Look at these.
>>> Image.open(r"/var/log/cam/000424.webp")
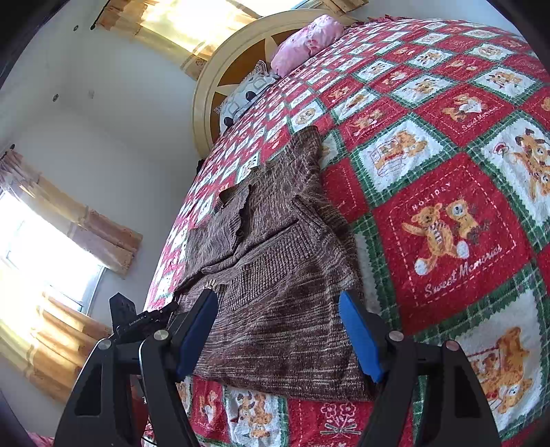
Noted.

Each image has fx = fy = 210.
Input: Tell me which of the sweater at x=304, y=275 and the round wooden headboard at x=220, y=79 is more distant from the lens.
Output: The round wooden headboard.
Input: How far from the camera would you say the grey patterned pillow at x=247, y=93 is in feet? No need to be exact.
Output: About 4 ft.
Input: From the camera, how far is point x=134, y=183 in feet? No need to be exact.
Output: About 6 ft.
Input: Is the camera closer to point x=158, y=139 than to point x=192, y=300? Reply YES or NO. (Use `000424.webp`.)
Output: NO.
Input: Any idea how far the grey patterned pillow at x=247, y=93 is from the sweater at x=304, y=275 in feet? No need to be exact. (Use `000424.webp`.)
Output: About 5 ft.
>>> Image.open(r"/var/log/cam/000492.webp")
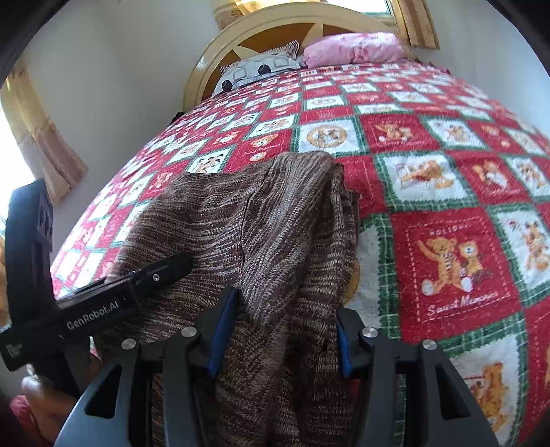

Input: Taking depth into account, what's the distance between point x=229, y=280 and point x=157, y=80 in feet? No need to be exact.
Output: About 7 ft.
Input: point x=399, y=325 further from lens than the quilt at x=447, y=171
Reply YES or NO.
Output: NO.
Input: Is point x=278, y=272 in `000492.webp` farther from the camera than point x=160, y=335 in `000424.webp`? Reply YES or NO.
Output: YES.
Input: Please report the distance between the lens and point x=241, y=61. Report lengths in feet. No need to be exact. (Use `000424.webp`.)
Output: About 4 ft.
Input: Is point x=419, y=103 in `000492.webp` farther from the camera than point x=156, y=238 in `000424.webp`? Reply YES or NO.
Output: NO.
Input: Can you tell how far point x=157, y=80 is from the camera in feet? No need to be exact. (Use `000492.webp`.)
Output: About 4 ft.
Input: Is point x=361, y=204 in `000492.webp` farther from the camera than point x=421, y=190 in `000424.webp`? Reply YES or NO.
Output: YES.
